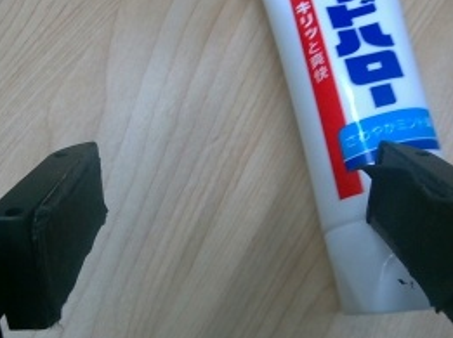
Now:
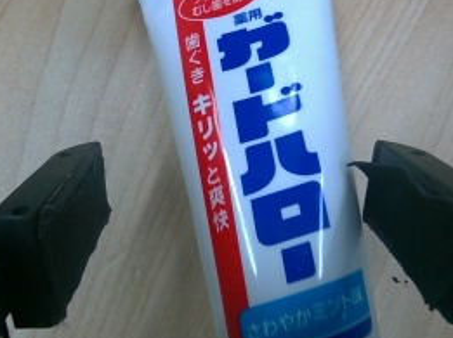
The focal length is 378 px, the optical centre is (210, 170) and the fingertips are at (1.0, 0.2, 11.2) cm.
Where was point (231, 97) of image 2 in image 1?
[324, 4]
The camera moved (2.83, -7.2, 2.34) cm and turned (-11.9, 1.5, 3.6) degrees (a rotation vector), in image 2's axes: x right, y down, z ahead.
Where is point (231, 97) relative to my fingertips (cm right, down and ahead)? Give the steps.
Match in image 1: (324, 4)
Lens distortion: small
Corrected for the turn = (324, 4) rotated by (11.9, -1.5, -3.6) degrees = (313, -107)
Shift in y = -107 - 97 = -204 px
Pixels from centre = -107 - 170 = -277 px
Depth = (focal length * move down - pixels from centre * move ahead) / shift = (378 * (-7.2) - (-277) * 2.34) / (-204) = (-2721.6 - (-648.18)) / (-204) = -2073.42 / (-204) = 10.2 cm
Right of the camera = (x - centre x) * depth / focal length = (231 - 210) * 10.2 / 378 = 0.6 cm
Down from the camera = (y - centre y) * depth / focal length = (97 - 170) * 10.2 / 378 = -2.0 cm
Offset = (right, down, depth) - fingertips = (0.6, -2.0, 10.2) - (1.0, 0.2, 11.2) = (-0.4, -2.2, -1.0) cm
Between the fingers? no
